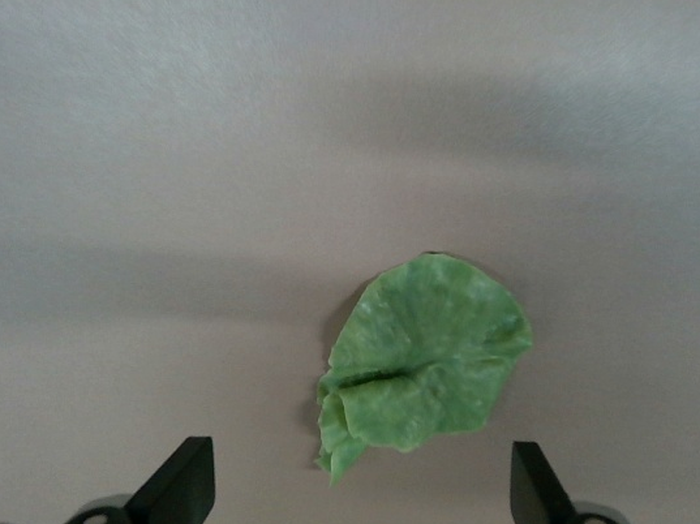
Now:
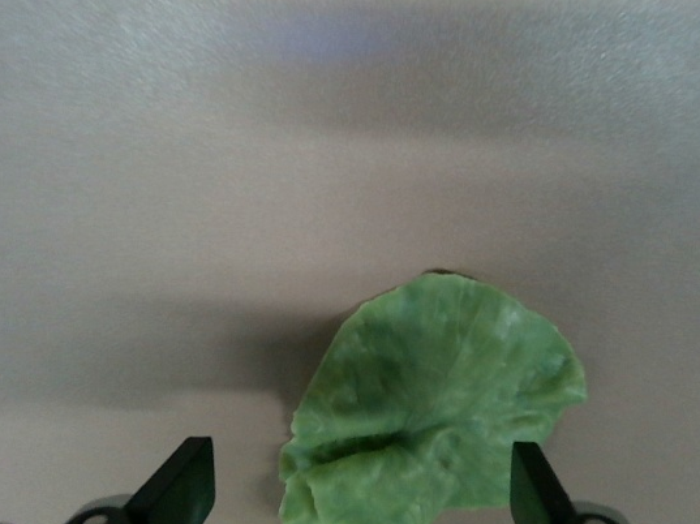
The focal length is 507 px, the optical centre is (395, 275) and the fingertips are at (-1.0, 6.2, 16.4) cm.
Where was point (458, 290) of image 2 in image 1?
[443, 264]
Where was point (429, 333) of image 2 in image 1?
[424, 294]
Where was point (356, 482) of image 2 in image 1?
[373, 398]
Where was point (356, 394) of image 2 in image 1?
[374, 337]
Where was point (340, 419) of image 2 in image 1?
[363, 355]
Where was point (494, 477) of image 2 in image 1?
[469, 403]
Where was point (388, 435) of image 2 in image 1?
[396, 369]
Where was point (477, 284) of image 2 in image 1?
[456, 261]
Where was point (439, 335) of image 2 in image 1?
[431, 296]
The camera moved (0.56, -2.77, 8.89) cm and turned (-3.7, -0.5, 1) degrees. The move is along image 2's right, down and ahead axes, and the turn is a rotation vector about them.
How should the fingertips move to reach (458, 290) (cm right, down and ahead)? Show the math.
Same point in image 1: (443, 264)
Lens distortion: small
Corrected for the turn = (443, 264) rotated by (3.7, 0.5, -1) degrees = (447, 230)
Disparity in y = 230 - 290 = -60 px
Pixels from centre = 230 - 275 = -45 px
Depth = (focal length × move down - pixels from centre × move ahead) / disparity = (507 × (-2.77) - (-45) × 8.89) / (-60) = (-1404.39 - (-400.05)) / (-60) = -1004.34 / (-60) = 16.7 cm
Right of the camera = (x - centre x) × depth / focal length = (458 - 395) × 16.7 / 507 = 2.1 cm
Down from the camera = (y - centre y) × depth / focal length = (290 - 275) × 16.7 / 507 = 0.5 cm
From the fingertips = (right, down, depth) - fingertips = (2.1, 0.5, 16.7) - (-1.0, 6.2, 16.4) = (3.1, -5.7, 0.3) cm
Between the fingers? no
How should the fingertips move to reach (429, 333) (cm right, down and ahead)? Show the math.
Same point in image 1: (424, 294)
Lens distortion: small
Corrected for the turn = (424, 294) rotated by (3.7, 0.5, -1) degrees = (428, 261)
Disparity in y = 261 - 333 = -72 px
Pixels from centre = 261 - 275 = -14 px
Depth = (focal length × move down - pixels from centre × move ahead) / disparity = (507 × (-2.77) - (-14) × 8.89) / (-72) = (-1404.39 - (-124.46)) / (-72) = -1279.93 / (-72) = 17.8 cm
Right of the camera = (x - centre x) × depth / focal length = (429 - 395) × 17.8 / 507 = 1.2 cm
Down from the camera = (y - centre y) × depth / focal length = (333 - 275) × 17.8 / 507 = 2.0 cm
From the fingertips = (right, down, depth) - fingertips = (1.2, 2.0, 17.8) - (-1.0, 6.2, 16.4) = (2.2, -4.2, 1.4) cm
Between the fingers? no
